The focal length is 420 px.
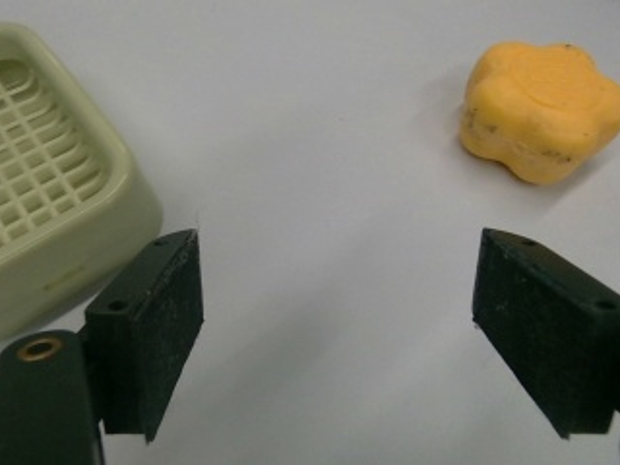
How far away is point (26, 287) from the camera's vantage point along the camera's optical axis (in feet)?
0.431

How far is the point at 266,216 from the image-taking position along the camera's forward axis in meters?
0.172

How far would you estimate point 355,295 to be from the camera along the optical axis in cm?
15.7

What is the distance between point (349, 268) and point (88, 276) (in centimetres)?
9.6

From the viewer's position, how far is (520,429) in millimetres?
136

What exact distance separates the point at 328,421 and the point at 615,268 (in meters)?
0.128

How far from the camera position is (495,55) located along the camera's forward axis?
18.4 centimetres

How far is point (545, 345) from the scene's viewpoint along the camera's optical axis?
0.254 ft

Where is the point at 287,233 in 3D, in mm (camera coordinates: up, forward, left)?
(0, 169, 9)

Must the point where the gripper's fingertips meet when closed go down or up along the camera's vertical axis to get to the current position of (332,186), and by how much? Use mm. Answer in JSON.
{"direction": "up", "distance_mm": 27}

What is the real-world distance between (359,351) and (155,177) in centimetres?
11.1

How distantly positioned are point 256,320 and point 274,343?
1.1 cm

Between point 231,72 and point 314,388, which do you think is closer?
point 314,388

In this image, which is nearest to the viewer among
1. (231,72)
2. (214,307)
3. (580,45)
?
(214,307)

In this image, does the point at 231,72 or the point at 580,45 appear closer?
the point at 231,72

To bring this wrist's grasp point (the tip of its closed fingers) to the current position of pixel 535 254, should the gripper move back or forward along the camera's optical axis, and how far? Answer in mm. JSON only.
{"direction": "back", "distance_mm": 27}

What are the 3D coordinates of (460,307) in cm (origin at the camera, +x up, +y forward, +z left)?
(-2.8, 15.7, -5.5)

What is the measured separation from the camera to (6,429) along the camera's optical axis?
0.163 ft

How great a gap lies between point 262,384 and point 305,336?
0.022 m

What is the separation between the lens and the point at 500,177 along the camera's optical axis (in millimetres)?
189

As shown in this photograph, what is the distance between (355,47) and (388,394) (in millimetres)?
181

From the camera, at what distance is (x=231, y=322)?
149 mm

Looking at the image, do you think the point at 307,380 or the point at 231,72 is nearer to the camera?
the point at 307,380

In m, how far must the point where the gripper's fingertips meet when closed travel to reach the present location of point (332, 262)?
0.049

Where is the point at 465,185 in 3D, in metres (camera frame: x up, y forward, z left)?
(0.021, 0.186, -0.068)

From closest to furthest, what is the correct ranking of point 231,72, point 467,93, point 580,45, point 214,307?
point 214,307 → point 467,93 → point 231,72 → point 580,45

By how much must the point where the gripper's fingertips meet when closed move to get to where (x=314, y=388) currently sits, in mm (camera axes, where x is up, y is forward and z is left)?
(-44, 25, 4)
